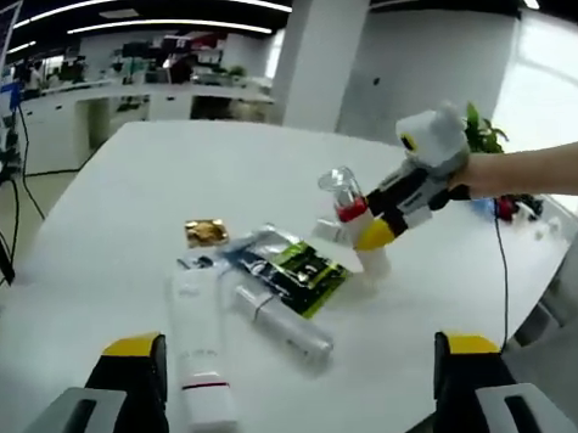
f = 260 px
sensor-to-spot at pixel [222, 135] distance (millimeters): 861
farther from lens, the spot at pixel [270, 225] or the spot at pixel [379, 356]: spot at pixel [270, 225]
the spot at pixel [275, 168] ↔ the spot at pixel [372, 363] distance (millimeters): 524
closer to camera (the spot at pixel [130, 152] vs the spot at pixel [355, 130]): spot at pixel [130, 152]
